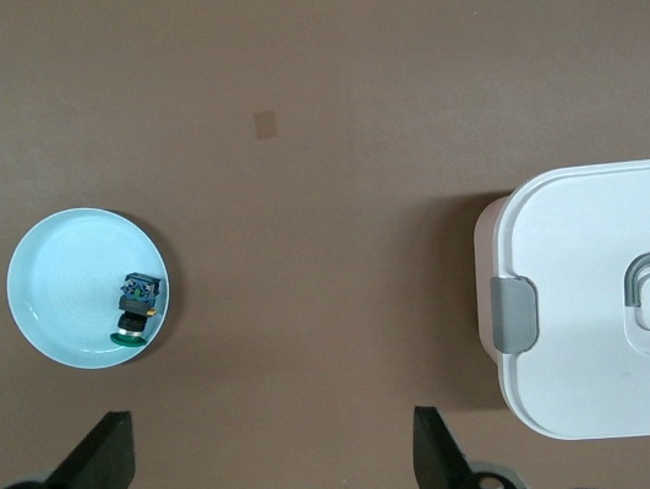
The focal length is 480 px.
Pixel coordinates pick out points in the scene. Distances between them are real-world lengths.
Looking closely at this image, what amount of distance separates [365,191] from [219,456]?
1.180 feet

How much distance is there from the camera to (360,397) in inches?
22.24

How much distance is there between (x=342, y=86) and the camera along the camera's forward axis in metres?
0.530

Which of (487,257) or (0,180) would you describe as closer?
(487,257)

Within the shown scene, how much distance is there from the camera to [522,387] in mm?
412

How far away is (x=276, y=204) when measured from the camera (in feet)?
1.775

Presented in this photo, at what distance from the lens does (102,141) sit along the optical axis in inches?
20.78

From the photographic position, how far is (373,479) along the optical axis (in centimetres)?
57.5

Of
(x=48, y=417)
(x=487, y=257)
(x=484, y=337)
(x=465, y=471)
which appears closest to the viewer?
(x=465, y=471)

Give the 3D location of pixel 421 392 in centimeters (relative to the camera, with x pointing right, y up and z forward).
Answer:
(11.4, -17.5, 56.6)

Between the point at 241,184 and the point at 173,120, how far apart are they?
106 millimetres

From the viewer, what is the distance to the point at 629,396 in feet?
1.359

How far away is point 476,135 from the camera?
1.771 ft

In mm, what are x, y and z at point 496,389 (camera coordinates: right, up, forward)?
(202, -170, 568)

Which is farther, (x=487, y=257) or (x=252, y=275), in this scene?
(x=252, y=275)

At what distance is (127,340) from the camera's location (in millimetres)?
519

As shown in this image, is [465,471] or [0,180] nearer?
[465,471]

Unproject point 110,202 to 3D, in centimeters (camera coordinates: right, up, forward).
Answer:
(-24.7, 4.8, 53.5)

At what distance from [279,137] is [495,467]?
1.524 ft

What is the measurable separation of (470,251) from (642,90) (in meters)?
0.263

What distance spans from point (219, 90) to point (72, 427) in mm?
436

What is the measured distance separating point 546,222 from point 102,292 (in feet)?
1.546

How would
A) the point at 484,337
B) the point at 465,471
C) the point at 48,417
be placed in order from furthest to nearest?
1. the point at 48,417
2. the point at 484,337
3. the point at 465,471
